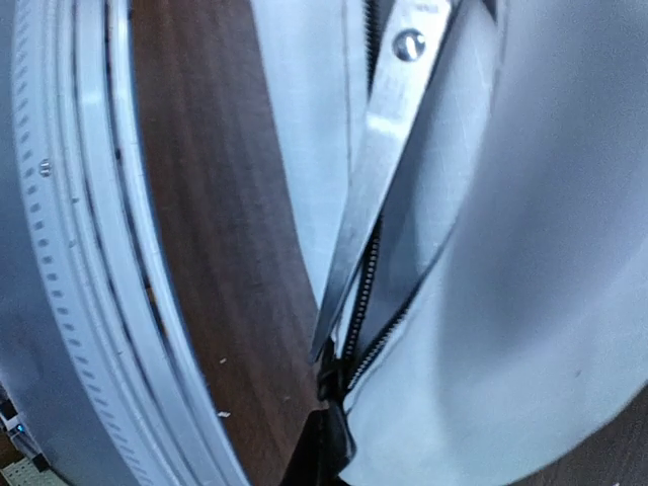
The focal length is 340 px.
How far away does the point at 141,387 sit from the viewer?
0.158m

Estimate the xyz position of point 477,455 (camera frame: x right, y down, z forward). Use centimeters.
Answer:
(4.9, 7.1, 9.2)

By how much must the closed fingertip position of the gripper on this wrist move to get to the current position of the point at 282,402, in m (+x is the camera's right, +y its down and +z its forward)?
(-0.020, 0.009, 0.033)

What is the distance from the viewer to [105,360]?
162 mm

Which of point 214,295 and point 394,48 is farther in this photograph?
point 214,295

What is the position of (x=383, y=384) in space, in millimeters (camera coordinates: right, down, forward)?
(18, 47, 106)

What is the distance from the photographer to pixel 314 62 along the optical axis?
8.5 centimetres

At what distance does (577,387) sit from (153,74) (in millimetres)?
180

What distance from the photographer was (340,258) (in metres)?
0.096

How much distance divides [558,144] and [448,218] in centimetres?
3.5

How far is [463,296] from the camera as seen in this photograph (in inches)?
3.35

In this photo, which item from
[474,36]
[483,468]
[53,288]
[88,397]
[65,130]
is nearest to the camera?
[474,36]

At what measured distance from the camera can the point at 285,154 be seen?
0.323 ft

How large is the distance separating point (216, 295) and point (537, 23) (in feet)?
0.438

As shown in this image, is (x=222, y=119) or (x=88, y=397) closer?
(x=222, y=119)

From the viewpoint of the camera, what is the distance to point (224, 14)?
95mm

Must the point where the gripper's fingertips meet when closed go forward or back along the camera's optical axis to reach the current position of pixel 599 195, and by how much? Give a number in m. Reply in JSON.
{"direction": "back", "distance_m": 0.025}

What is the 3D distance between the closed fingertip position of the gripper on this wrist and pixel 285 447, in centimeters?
5.9

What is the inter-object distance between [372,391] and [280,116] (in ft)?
0.304

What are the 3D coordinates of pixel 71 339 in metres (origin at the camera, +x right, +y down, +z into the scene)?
(-0.167, 0.064, 0.173)

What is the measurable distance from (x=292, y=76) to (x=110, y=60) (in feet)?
0.310

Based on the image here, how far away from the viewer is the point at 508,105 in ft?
0.236

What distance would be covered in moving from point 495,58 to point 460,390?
0.093 m

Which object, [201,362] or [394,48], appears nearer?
[394,48]

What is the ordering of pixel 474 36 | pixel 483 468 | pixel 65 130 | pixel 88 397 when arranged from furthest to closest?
1. pixel 88 397
2. pixel 65 130
3. pixel 483 468
4. pixel 474 36

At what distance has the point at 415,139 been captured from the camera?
0.267ft

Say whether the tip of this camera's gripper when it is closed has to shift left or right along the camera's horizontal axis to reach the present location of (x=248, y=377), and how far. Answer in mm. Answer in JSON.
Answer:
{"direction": "left", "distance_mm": 34}
